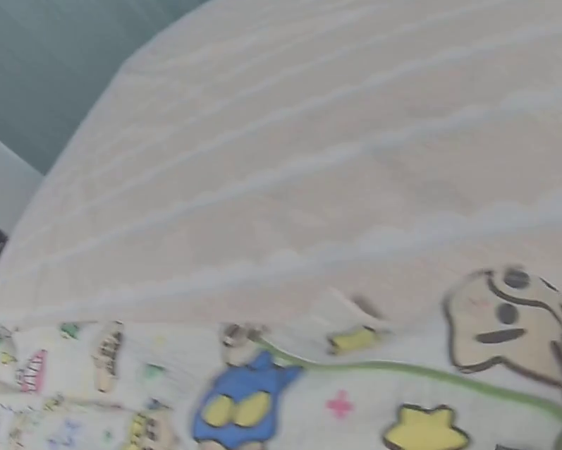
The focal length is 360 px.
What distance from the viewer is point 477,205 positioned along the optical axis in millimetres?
152

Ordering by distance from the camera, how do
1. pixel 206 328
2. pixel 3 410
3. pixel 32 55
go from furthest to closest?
1. pixel 32 55
2. pixel 3 410
3. pixel 206 328

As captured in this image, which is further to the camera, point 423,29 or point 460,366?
point 423,29

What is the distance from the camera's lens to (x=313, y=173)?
0.756 feet

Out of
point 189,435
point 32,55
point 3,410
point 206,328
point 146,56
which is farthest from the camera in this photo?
point 32,55

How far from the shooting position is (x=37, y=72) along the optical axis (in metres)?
1.645

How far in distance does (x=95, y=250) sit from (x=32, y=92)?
1.945 meters

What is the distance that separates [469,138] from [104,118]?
786 millimetres

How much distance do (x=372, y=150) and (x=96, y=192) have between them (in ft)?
1.296

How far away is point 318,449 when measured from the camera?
0.088m

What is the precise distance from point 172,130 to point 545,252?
40.9 cm

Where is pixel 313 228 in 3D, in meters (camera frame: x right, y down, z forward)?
(0.018, 0.002, 0.199)

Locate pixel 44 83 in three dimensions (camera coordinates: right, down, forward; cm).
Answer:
(-122.7, -76.0, 170.1)

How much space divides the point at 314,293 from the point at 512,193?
103mm

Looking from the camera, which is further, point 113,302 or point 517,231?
point 113,302

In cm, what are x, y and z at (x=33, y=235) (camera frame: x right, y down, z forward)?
(-42.7, 0.6, 56.9)

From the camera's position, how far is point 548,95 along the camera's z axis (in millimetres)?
166

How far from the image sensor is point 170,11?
1396mm

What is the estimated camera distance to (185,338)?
0.645ft

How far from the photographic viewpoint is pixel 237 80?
41.7cm

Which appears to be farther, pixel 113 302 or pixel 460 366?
pixel 113 302

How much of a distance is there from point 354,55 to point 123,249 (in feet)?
0.871

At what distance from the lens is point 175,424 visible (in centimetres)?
12.8
